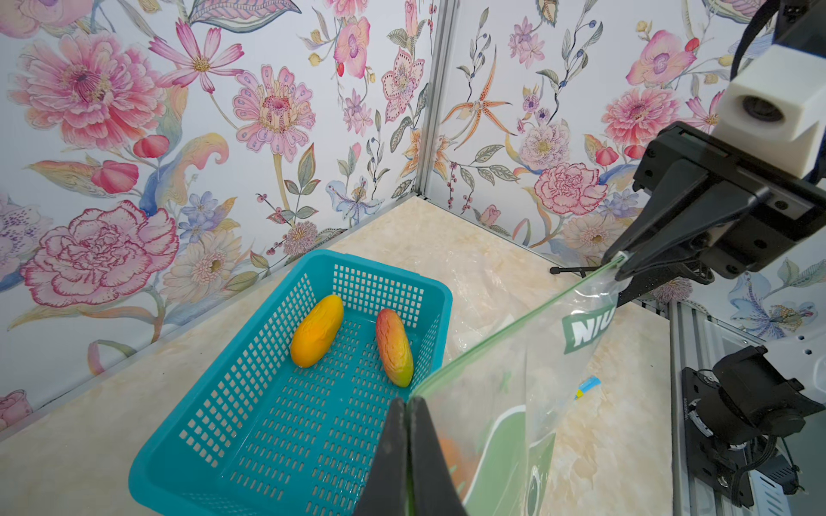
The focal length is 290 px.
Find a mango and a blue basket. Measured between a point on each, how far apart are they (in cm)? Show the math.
Mango: at (314, 337), depth: about 44.0 cm
Blue basket: at (265, 443), depth: about 37.4 cm
Gap across the image: about 11.8 cm
Depth gap = 44.0 - 37.4 = 6.6 cm
Straight-line distance = sqrt(gap across the image^2 + depth gap^2) = sqrt(11.8^2 + 6.6^2) = 13.5 cm
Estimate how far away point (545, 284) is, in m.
0.683
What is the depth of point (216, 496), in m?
0.312
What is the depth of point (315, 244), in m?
0.704
